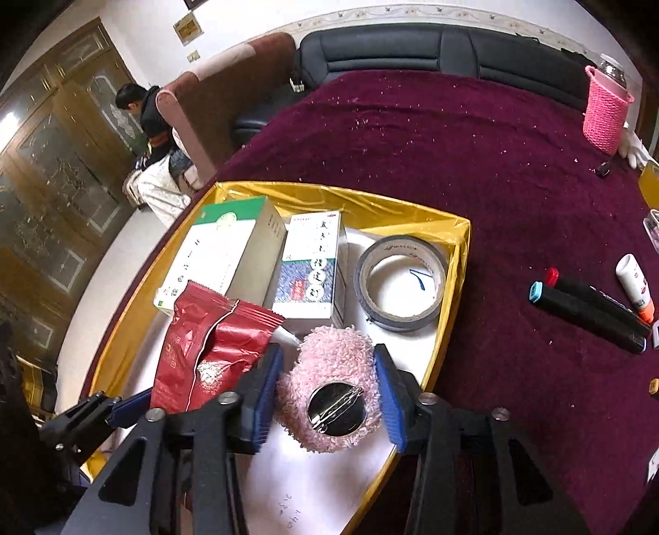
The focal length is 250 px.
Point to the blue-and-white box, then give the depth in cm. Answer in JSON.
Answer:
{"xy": [311, 268], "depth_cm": 14.5}

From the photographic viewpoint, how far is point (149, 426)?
55 millimetres

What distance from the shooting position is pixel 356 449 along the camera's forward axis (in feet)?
0.390

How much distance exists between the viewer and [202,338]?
11.9 cm

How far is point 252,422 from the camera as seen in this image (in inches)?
2.74

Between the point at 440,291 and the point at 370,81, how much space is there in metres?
0.489

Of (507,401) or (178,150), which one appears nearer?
(507,401)

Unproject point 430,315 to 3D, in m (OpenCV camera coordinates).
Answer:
(0.057, 0.017, 0.129)

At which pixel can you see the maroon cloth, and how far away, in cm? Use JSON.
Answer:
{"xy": [473, 164], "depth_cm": 20.6}

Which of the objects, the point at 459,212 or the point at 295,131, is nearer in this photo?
the point at 459,212

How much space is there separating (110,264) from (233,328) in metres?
2.652

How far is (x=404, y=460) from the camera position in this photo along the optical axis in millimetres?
112

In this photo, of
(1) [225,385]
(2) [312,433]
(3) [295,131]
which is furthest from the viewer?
(3) [295,131]

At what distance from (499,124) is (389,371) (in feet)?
1.182

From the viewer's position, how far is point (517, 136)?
215mm

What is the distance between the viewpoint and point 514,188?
18.0cm

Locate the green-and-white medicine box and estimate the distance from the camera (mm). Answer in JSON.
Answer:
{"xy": [213, 250], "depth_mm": 165}

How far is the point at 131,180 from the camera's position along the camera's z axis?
64.70 inches

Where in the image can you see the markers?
(587, 308)

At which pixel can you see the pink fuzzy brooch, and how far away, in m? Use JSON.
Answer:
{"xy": [330, 382], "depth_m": 0.096}

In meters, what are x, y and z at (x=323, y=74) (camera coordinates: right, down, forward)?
(-0.010, -1.172, 1.054)

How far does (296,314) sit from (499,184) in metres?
0.220
